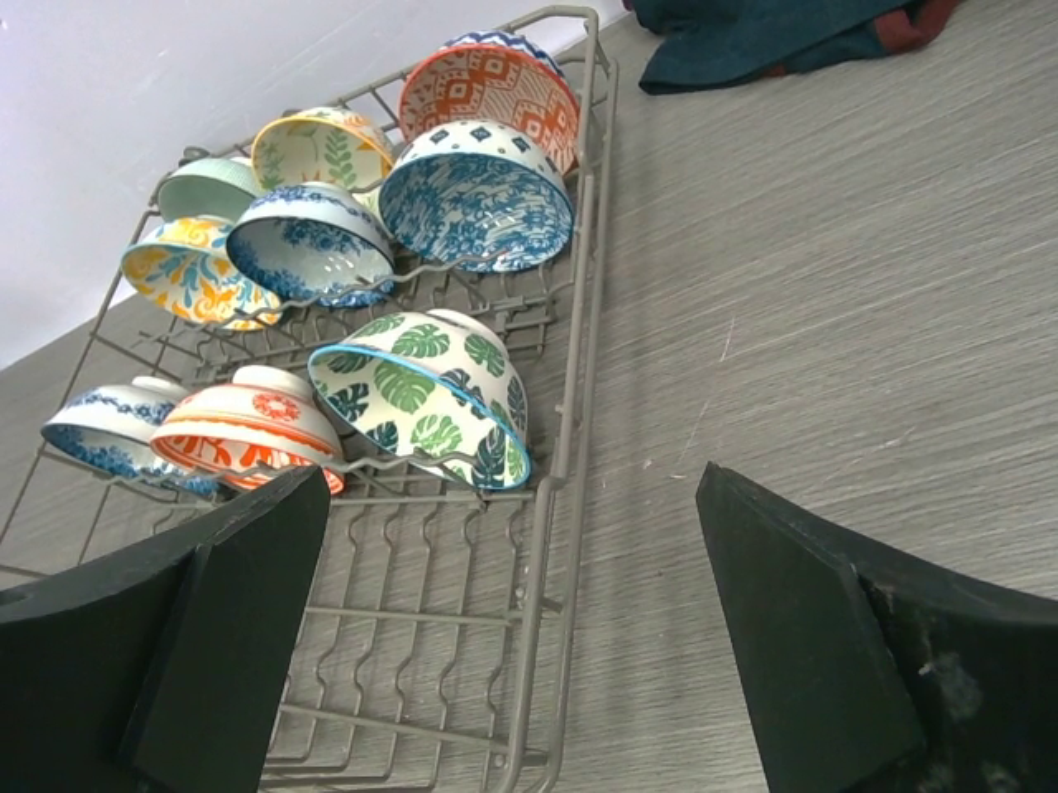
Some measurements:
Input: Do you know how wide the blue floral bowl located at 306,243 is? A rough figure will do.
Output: Around 12 cm, I'd say.
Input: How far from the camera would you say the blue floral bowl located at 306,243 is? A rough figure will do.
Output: I'd estimate 49 cm.
